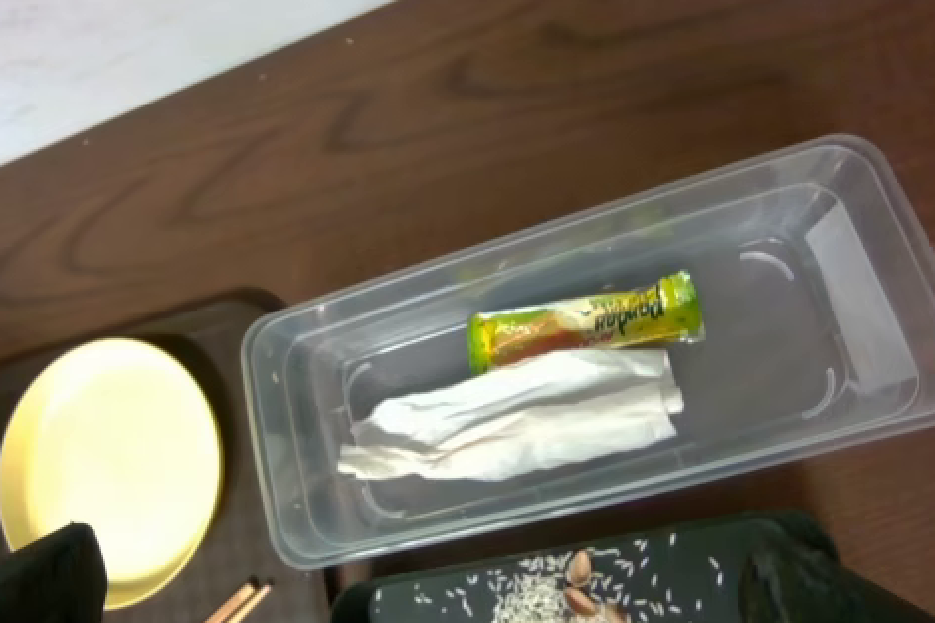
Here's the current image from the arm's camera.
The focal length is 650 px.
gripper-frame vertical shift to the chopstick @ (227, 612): 26.5 centimetres down.
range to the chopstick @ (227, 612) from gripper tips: 38.0 centimetres.
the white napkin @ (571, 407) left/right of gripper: Right.
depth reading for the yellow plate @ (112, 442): 47.3 centimetres.
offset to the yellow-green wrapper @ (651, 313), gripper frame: 13.2 centimetres to the right / 6.2 centimetres down / 26.8 centimetres forward.
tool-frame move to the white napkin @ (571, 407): 8.6 centimetres to the right / 10.8 centimetres down / 24.2 centimetres forward.
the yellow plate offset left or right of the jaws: 22.4 centimetres to the left.
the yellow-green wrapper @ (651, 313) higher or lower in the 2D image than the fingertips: Higher.
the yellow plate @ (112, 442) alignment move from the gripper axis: 22.4 centimetres to the left / 18.9 centimetres down.
